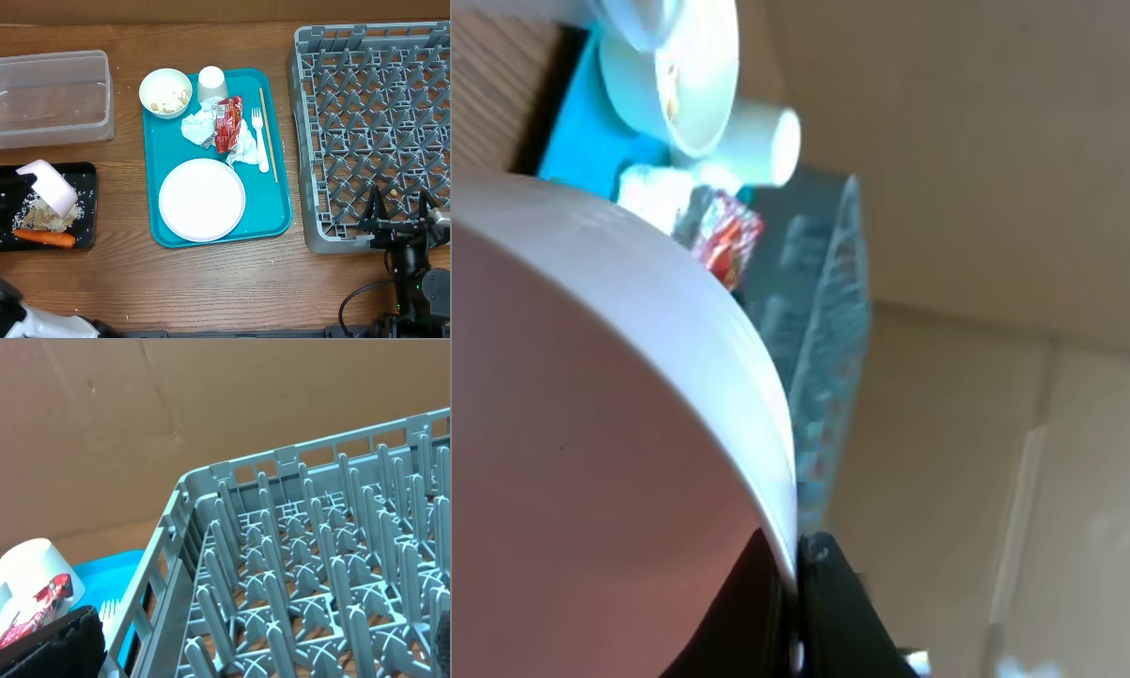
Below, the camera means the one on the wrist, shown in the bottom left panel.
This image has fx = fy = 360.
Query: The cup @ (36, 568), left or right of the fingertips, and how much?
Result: left by 28 cm
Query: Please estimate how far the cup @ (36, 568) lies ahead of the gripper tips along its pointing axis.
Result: 27 cm
